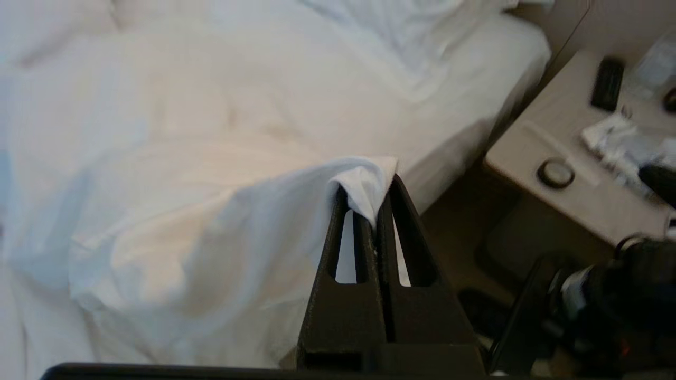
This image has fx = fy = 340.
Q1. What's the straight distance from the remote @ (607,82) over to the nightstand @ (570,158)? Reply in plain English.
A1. 0.261 metres

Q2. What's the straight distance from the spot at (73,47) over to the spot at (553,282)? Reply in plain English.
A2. 0.755 metres

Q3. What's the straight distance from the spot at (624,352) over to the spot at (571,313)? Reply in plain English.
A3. 0.066 metres

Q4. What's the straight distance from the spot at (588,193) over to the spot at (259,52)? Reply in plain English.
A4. 0.646 metres

